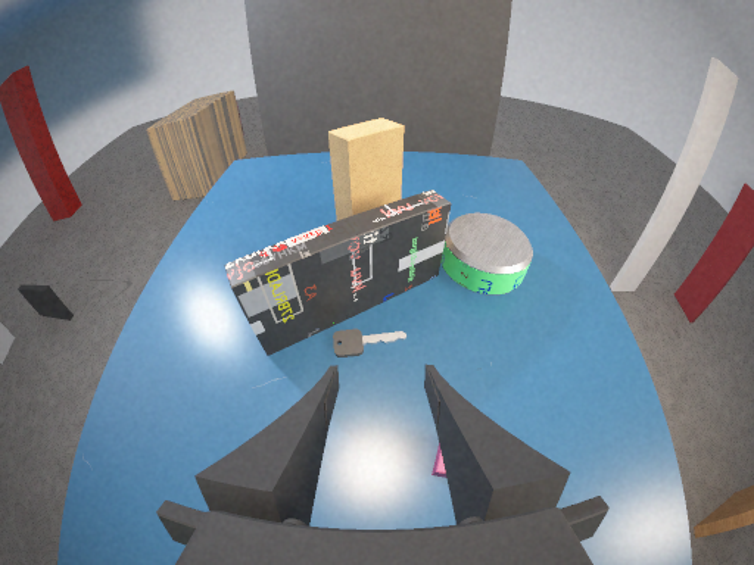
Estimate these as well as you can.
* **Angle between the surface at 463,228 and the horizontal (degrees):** 0
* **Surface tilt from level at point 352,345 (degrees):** 1
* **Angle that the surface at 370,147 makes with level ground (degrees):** 90
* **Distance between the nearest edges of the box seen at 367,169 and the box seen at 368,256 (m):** 0.037
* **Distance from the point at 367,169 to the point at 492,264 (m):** 0.127
